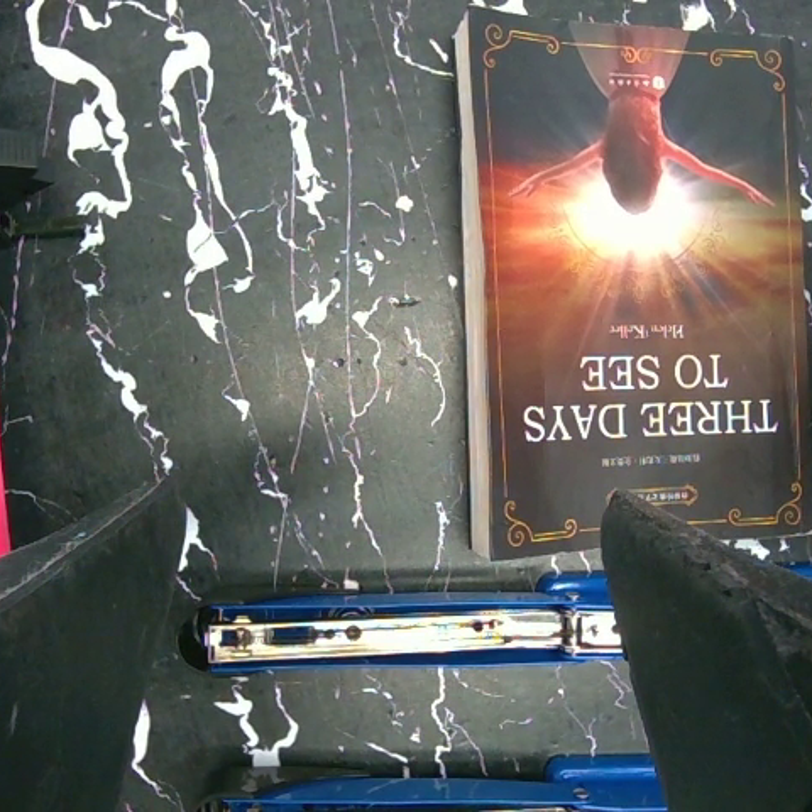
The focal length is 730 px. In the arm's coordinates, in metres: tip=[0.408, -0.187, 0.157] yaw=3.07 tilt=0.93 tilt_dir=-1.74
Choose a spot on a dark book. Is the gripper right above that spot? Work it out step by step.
Dark book: pixel (636, 359)
Going straight down, the gripper lands at: (343, 474)
Gap right in the picture ≈ 0.115 m
Gap up in the picture ≈ 0.045 m
Picture right, in the arm's axes = (cos(yaw), sin(yaw)) = (cos(3.07), sin(3.07)) = (-0.997, 0.072)
Picture up, in the arm's axes = (-sin(yaw), cos(yaw)) = (-0.072, -0.997)
Move = gap right * picture right + gap up * picture up = 0.115 * (-0.997, 0.072) + 0.045 * (-0.072, -0.997) = (-0.118, -0.037) m
Goal = tip + move = (0.408, -0.187) + (-0.118, -0.037) = (0.290, -0.224) m
Length of the move = sqrt((-0.118)^2 + (-0.037)^2) = 0.124 m
Lined up (within 0.02 m)? 0.124 >= 0.02, so no
